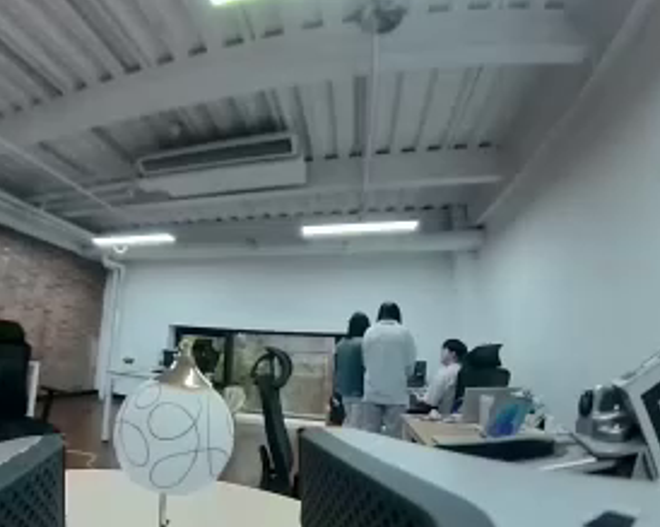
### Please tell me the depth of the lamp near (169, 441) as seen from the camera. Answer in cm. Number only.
31.2

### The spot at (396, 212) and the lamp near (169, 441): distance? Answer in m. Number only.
5.606

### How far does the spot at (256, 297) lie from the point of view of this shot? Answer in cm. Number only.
584.0

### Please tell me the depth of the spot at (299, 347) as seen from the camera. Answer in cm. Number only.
599.3

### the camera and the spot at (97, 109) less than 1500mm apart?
No

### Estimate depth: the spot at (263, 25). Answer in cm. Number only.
209.0

